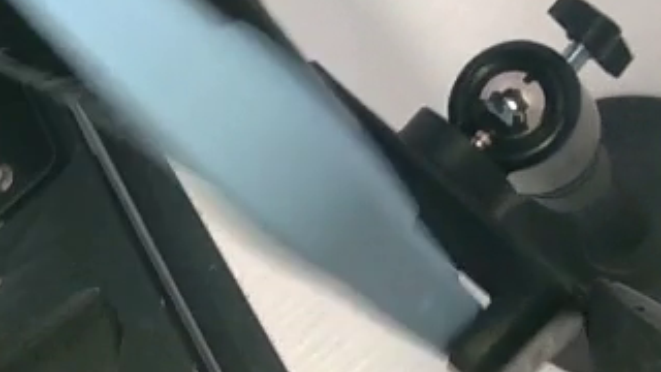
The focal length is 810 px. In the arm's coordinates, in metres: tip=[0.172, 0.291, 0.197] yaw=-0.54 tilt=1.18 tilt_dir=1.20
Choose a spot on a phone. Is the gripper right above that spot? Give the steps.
Phone: pixel (195, 104)
Where the gripper would land: (544, 364)
Error right in the image ≈ 0.014 m (measured parallel to the ground, though from here the point appears left of the landing spot)
Error up in the image ≈ 0.010 m
Image right, in the arm's axes = (cos(yaw), sin(yaw)) = (cos(-0.54), sin(-0.54)) = (0.858, -0.514)
Image up, in the arm's axes = (-sin(yaw), cos(yaw)) = (0.514, 0.858)
Move = error right * image right + error up * image up = 0.014 * (0.858, -0.514) + 0.010 * (0.514, 0.858) = (0.017, 0.001) m
New position = tip + move = (0.172, 0.291) + (0.017, 0.001) = (0.189, 0.292) m
Distance to move = sqrt(0.017^2 + 0.001^2) = 0.017 m
Lined up (within 0.02 m)? 0.017 < 0.02, so yes
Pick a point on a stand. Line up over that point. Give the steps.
Stand: pixel (521, 114)
Where the gripper would land: (544, 364)
Error right in the image ≈ 0.029 m (measured parallel to the ground, though from here the point appears left of the landing spot)
Error up in the image ≈ 0.039 m
Image right, in the arm's axes = (cos(yaw), sin(yaw)) = (cos(-0.54), sin(-0.54)) = (0.858, -0.514)
Image up, in the arm's axes = (-sin(yaw), cos(yaw)) = (0.514, 0.858)
Move = error right * image right + error up * image up = 0.029 * (0.858, -0.514) + 0.039 * (0.514, 0.858) = (0.045, 0.019) m
New position = tip + move = (0.172, 0.291) + (0.045, 0.019) = (0.217, 0.310) m
Distance to move = sqrt(0.045^2 + 0.019^2) = 0.049 m
Already lined up (within 0.02 m)? 0.049 >= 0.02, so no
